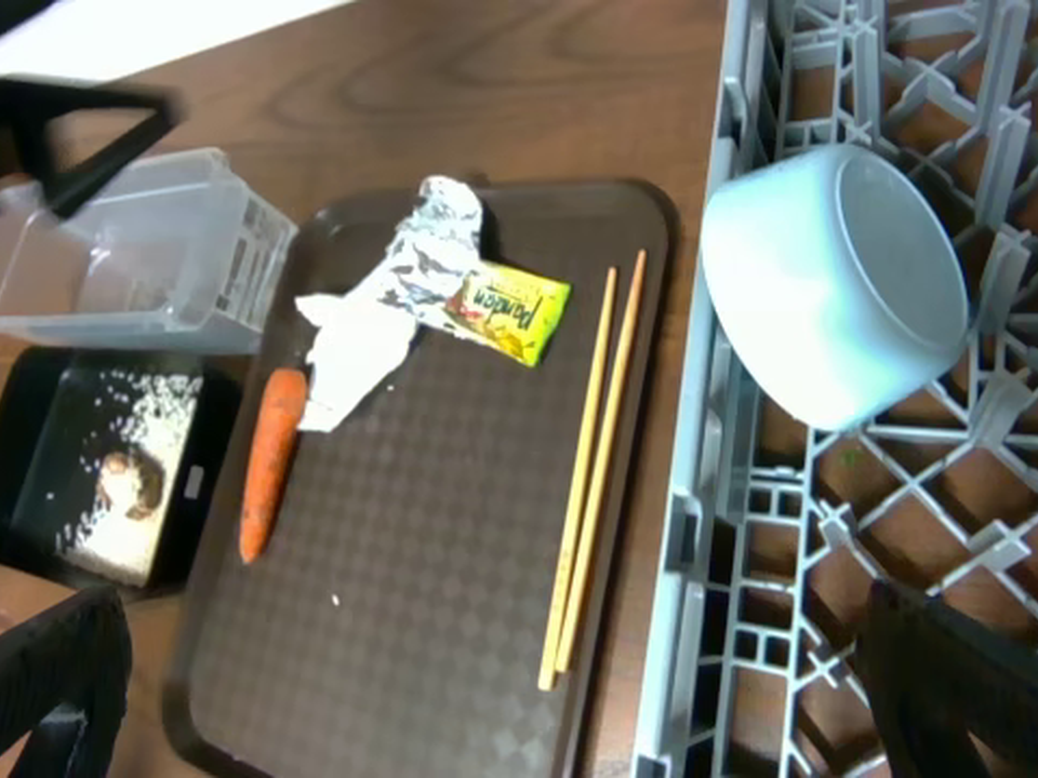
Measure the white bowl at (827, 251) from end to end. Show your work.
Physical size: about 9.8 cm
Edges: (777, 166), (894, 400)
Size in pixels = sqrt((894 - 777)^2 + (400 - 166)^2) = 262 px
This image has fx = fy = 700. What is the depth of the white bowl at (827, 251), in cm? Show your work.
Depth = focal length * physical size / size in pixels = 700 * 9.8 / 262 = 26.2 cm
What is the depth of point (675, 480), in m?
0.272
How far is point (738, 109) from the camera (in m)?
0.326
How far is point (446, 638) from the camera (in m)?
0.403
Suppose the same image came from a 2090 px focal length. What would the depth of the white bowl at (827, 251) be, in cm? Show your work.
Depth = focal length * physical size / size in pixels = 2090 * 9.8 / 262 = 78.2 cm
